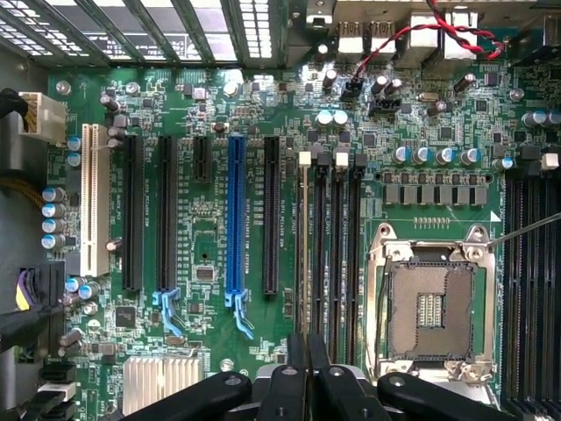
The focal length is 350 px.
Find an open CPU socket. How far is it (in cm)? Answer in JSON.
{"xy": [429, 308], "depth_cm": 20.6}
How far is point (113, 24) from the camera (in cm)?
16.3
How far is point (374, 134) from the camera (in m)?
0.207
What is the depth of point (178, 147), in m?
0.207
